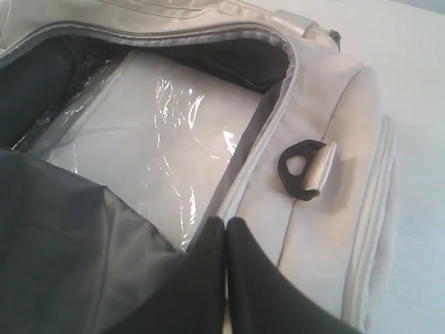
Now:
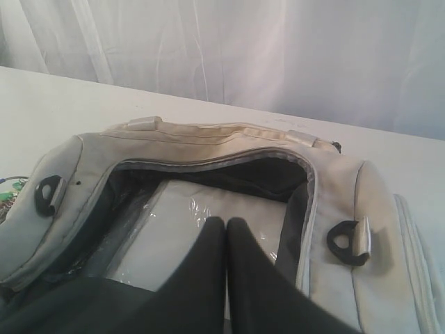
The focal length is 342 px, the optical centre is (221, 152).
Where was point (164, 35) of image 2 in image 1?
out of view
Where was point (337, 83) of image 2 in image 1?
out of view
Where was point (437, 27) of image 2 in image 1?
out of view
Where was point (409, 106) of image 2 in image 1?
out of view
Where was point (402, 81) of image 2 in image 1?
out of view
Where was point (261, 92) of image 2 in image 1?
out of view
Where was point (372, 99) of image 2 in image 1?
out of view
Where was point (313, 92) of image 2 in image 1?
out of view
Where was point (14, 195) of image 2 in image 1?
out of view
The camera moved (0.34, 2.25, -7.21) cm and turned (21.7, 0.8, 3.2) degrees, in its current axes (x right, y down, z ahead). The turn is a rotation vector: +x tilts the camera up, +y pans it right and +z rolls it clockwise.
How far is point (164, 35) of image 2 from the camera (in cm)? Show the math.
Match in image 1: out of view, so can't triangulate
Depth ≈ 87.4 cm
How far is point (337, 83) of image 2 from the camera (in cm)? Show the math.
Match in image 1: out of view, so can't triangulate
Depth ≈ 73.5 cm
